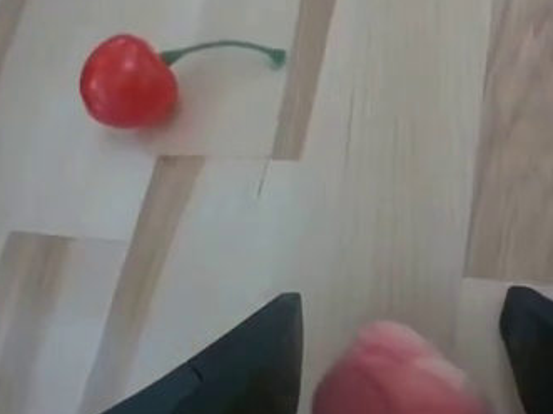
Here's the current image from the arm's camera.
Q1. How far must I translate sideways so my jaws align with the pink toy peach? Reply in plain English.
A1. About 0.4 centimetres left, I think.

